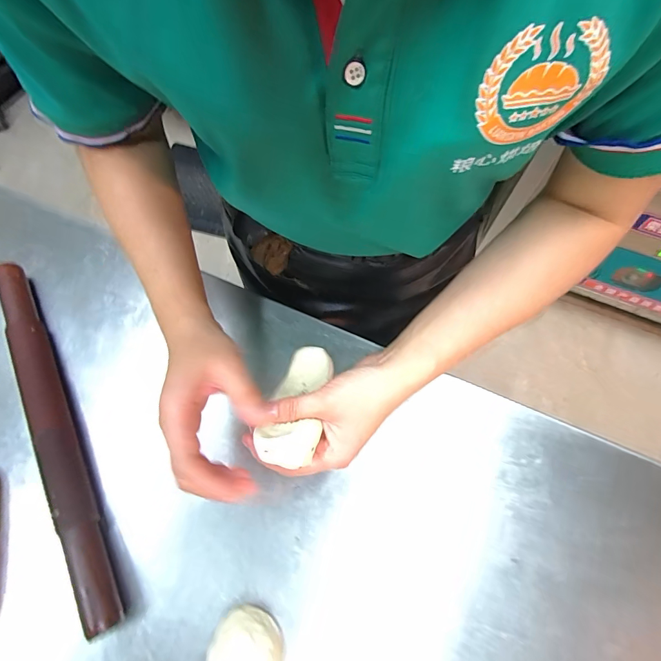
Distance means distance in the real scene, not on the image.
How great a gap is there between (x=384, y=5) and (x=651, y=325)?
168.6cm

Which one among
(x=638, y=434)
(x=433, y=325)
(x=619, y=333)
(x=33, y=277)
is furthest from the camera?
(x=619, y=333)

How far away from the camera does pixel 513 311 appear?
0.294m

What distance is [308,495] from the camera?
37.0 centimetres

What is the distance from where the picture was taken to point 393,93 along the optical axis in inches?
7.09

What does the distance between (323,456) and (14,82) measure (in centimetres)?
251.4

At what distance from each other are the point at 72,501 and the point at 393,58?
1.357ft

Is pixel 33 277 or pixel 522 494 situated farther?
pixel 33 277

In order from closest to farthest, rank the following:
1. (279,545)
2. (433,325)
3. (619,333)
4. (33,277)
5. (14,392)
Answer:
(433,325), (279,545), (14,392), (33,277), (619,333)

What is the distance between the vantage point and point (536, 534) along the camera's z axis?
33.9 cm

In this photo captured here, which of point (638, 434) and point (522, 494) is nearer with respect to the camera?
point (522, 494)

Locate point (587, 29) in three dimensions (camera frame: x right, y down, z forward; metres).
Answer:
(0.102, -0.119, 0.149)

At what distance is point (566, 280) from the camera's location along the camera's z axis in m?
0.298

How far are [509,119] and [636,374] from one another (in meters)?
1.578

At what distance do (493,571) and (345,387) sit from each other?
22.1 cm

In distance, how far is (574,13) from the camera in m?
0.146

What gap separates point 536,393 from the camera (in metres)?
1.286

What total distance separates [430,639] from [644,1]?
427 mm

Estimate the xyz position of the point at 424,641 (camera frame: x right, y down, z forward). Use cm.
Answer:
(8.0, 26.5, 31.5)

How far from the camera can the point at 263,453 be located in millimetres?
264

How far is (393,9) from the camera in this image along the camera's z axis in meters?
0.157

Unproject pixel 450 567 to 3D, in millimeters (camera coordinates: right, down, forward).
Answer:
(110, 217, 339)

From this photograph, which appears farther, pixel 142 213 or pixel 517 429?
pixel 517 429
